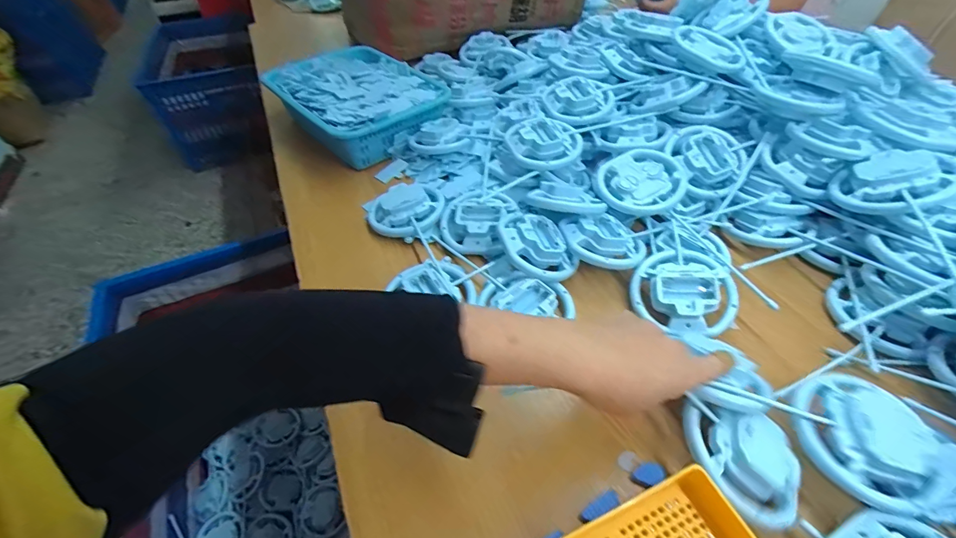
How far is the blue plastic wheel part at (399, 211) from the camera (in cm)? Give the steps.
Opposite edges: (363, 206), (444, 206)
Real size ≈ 11.1 cm
Size in the image = 444 − 363 = 81 px
Focal length ≈ 410 px
Depth = focal length × real size ÷ size in the image = 410 × 11.1 ÷ 81 = 56.2 cm
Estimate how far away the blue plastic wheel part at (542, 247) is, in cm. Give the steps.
Opposite edges: (513, 212), (557, 282)
Real size ≈ 9.8 cm
Size in the image = √((557 − 513)² + (282 − 212)²) = 83 px
Depth = focal length × real size ÷ size in the image = 410 × 9.8 ÷ 83 = 48.4 cm
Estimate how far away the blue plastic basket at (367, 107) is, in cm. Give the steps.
Opposite edges: (296, 61), (384, 161)
Real size ≈ 23.4 cm
Size in the image = √((384 − 296)² + (161 − 61)²) = 133 px
Depth = focal length × real size ÷ size in the image = 410 × 23.4 ÷ 133 = 72.1 cm
